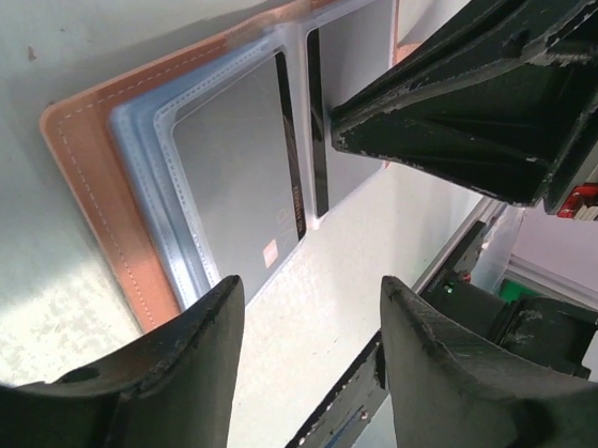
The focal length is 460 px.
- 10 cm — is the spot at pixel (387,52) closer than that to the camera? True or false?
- false
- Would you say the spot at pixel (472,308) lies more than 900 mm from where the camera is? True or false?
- false
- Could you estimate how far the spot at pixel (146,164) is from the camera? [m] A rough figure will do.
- around 0.13 m
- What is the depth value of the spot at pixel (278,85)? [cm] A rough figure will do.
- around 16 cm
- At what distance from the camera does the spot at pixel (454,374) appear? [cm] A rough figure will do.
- around 7 cm
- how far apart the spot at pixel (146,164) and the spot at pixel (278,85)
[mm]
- around 53 mm
